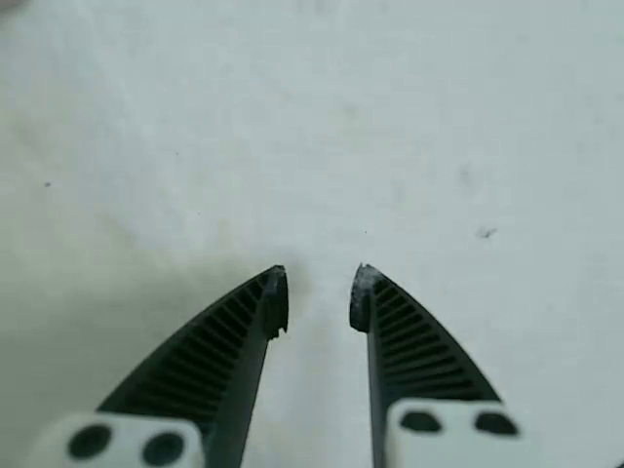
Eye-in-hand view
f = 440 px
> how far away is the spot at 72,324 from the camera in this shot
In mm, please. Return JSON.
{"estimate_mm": 130}
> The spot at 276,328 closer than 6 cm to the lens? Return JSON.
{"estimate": false}
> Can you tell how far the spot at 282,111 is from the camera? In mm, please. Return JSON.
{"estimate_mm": 152}
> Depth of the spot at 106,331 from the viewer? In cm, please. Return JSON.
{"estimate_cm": 13.2}
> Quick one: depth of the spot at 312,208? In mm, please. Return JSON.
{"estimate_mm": 154}
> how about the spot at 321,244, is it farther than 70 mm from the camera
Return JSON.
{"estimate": true}
